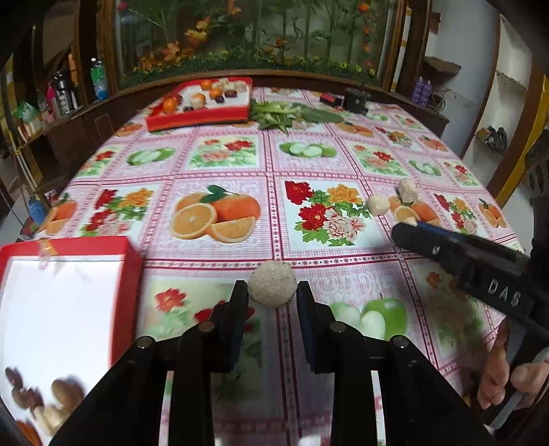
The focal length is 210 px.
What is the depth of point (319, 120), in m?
0.37
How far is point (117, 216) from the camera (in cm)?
18.7
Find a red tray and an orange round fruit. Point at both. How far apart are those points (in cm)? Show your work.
Red tray: pixel (214, 113), depth ~ 31.4 cm
Orange round fruit: pixel (231, 206), depth ~ 20.5 cm
Gap across the image ~ 18.8 cm
Depth gap = 31.4 - 20.5 = 10.9 cm
Straight-line distance = sqrt(gap across the image**2 + depth gap**2) = sqrt(18.8**2 + 10.9**2) = 21.7 cm
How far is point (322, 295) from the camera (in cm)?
15.2
